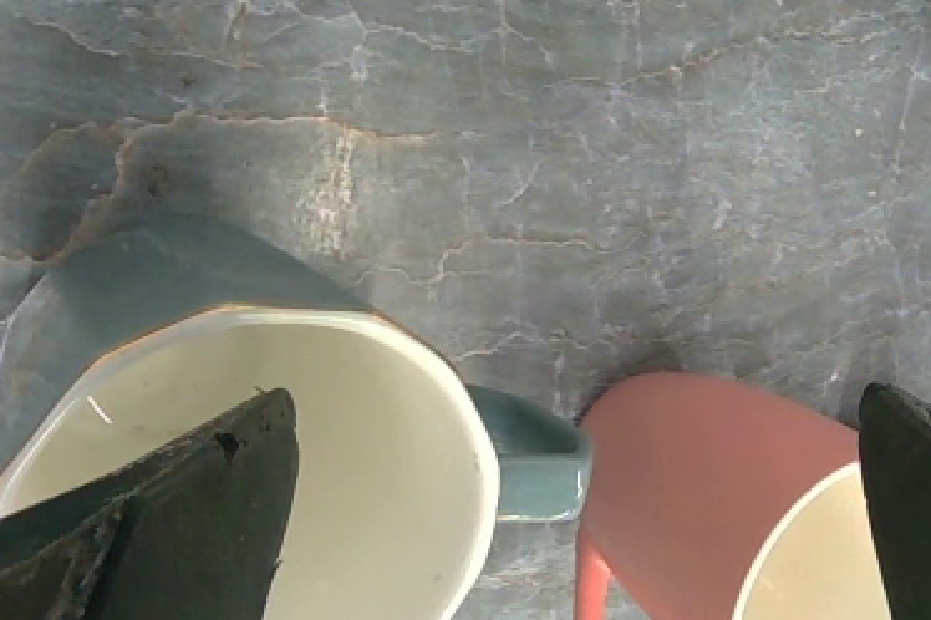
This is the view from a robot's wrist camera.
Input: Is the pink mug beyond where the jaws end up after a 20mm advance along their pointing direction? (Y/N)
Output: Y
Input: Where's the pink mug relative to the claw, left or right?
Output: right
